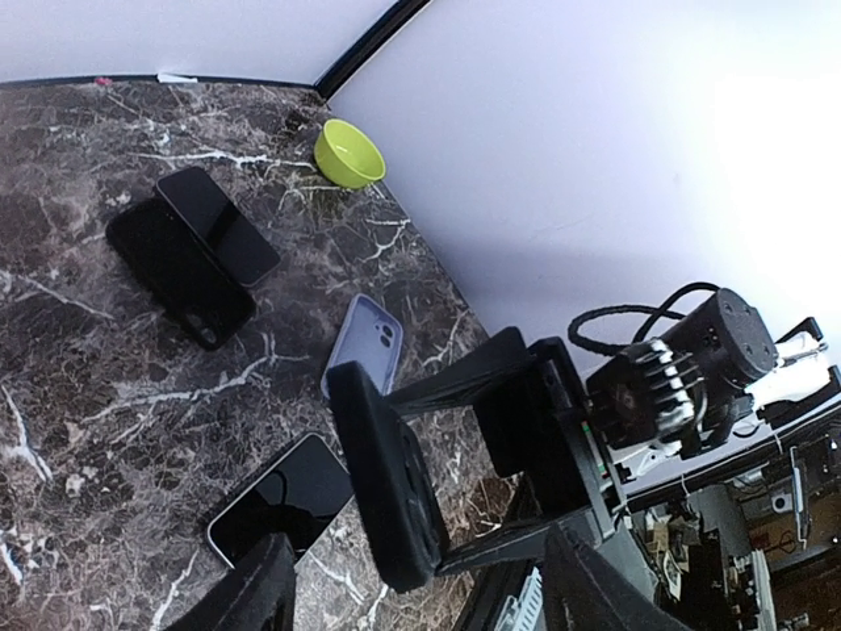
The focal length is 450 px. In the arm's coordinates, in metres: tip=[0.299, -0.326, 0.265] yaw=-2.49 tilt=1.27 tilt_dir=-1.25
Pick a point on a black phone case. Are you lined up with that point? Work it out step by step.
Black phone case: at (153, 239)
Spot straight below the gripper: (143, 578)
Offset right in the image: about -0.081 m (measured parallel to the ground, though from here the point appears right of the landing spot)
Offset up in the image: about 0.265 m
Image right, in the arm's axes = (cos(yaw), sin(yaw)) = (cos(-2.49), sin(-2.49)) = (-0.795, -0.606)
Image up, in the arm's axes = (-sin(yaw), cos(yaw)) = (0.606, -0.795)
Move = offset right * image right + offset up * image up = -0.081 * (-0.795, -0.606) + 0.265 * (0.606, -0.795) = (0.225, -0.162) m
Target = tip + move = (0.299, -0.326) + (0.225, -0.162) = (0.524, -0.488) m
Length of the move = sqrt(0.225^2 + (-0.162)^2) = 0.277 m
Lined up (within 0.02 m)? 0.277 >= 0.02, so no
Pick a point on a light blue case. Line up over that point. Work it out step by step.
Light blue case: at (365, 327)
Spot straight below the gripper: (143, 578)
Offset right in the image: about 0.172 m
Offset up in the image: about 0.311 m
Image right, in the arm's axes = (cos(yaw), sin(yaw)) = (cos(-2.49), sin(-2.49)) = (-0.795, -0.606)
Image up, in the arm's axes = (-sin(yaw), cos(yaw)) = (0.606, -0.795)
Move = offset right * image right + offset up * image up = 0.172 * (-0.795, -0.606) + 0.311 * (0.606, -0.795) = (0.052, -0.351) m
Target = tip + move = (0.299, -0.326) + (0.052, -0.351) = (0.351, -0.677) m
Length of the move = sqrt(0.052^2 + (-0.351)^2) = 0.355 m
Lined up to begin with (within 0.02 m)? 0.355 >= 0.02, so no
